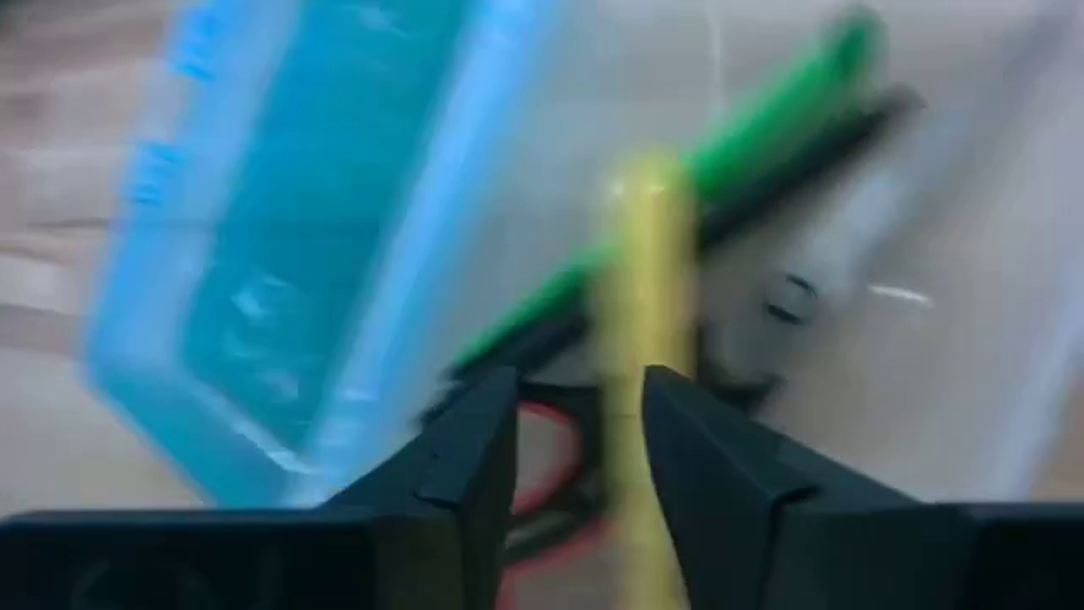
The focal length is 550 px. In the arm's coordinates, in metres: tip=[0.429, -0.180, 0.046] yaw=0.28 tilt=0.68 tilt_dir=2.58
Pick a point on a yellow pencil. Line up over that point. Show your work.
Yellow pencil: at (644, 288)
Where the gripper would land: (669, 392)
Gap right in the image ≈ 0.003 m
Gap up in the image ≈ 0.025 m
Image right, in the arm's axes = (cos(yaw), sin(yaw)) = (cos(0.28), sin(0.28)) = (0.961, 0.276)
Image up, in the arm's axes = (-sin(yaw), cos(yaw)) = (-0.276, 0.961)
Move = gap right × image right + gap up × image up = 0.003 × (0.961, 0.276) + 0.025 × (-0.276, 0.961) = (-0.004, 0.025) m
Goal = tip + move = (0.429, -0.180) + (-0.004, 0.025) = (0.425, -0.155) m
Length of the move = √((-0.004)² + 0.025²) = 0.025 m
Lined up before moving (within 0.02 m)? 0.025 ≥ 0.02, so no
